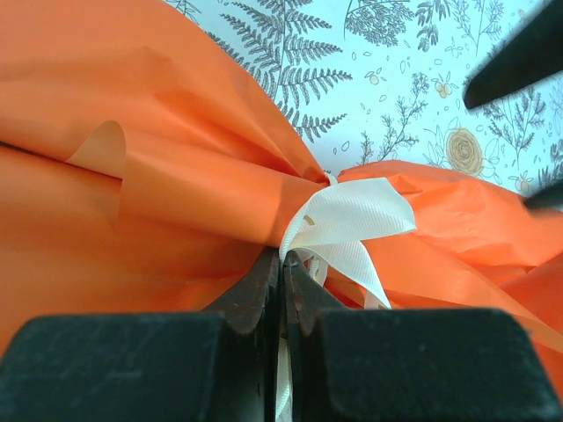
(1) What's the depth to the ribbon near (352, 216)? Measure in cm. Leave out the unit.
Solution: 12.2
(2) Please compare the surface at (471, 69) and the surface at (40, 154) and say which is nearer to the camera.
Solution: surface at (40, 154)
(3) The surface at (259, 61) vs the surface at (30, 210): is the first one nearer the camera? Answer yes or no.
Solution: No.
